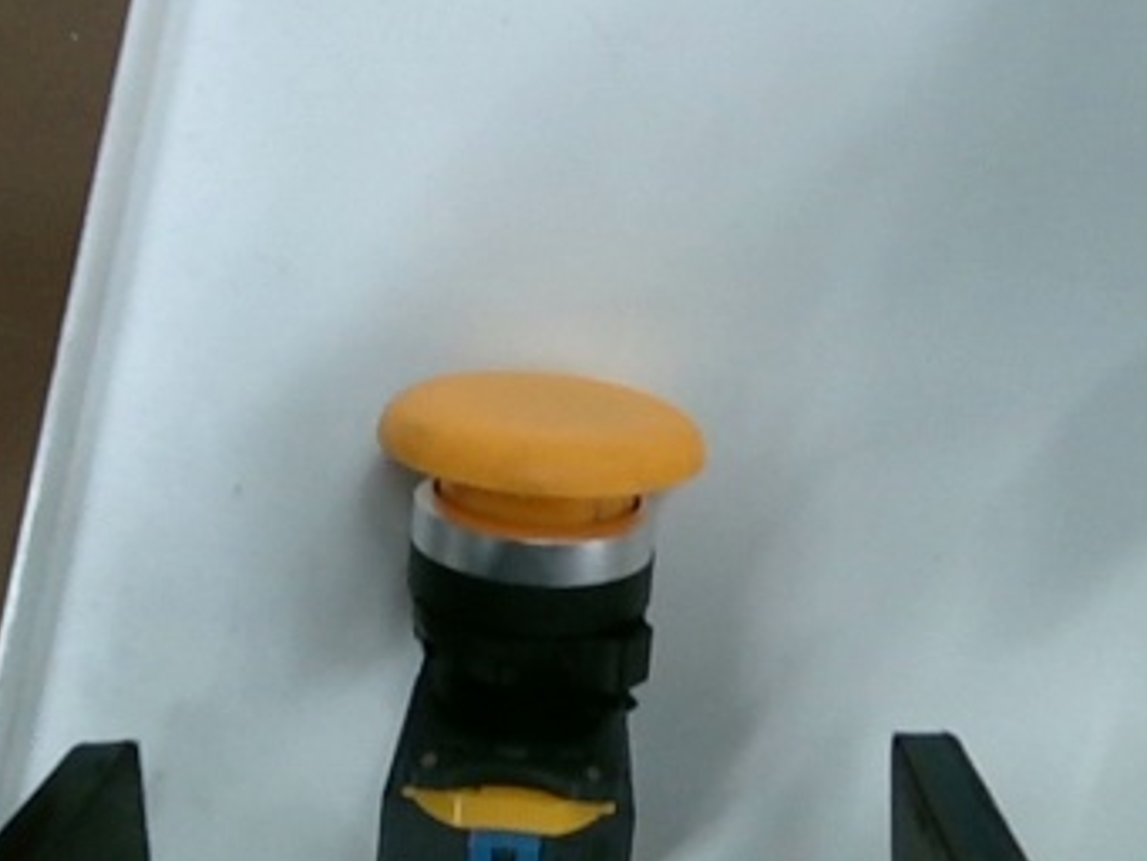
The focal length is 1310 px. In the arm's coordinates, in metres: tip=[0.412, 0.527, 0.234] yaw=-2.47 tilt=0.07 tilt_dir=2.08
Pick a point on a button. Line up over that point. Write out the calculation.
Button: pixel (526, 623)
Where the gripper would land: (517, 761)
Error right in the image ≈ 0.001 m
Error up in the image ≈ 0.016 m
Image right, in the arm's axes = (cos(yaw), sin(yaw)) = (cos(-2.47), sin(-2.47)) = (-0.783, -0.622)
Image up, in the arm's axes = (-sin(yaw), cos(yaw)) = (0.622, -0.783)
Move = error right · image right + error up · image up = 0.001 · (-0.783, -0.622) + 0.016 · (0.622, -0.783) = (0.009, -0.013) m
Target = tip + move = (0.412, 0.527) + (0.009, -0.013) = (0.421, 0.514) m
Distance to move = √(0.009² + (-0.013)²) = 0.016 m
Already lined up (within 0.02 m)? 0.016 < 0.02, so yes
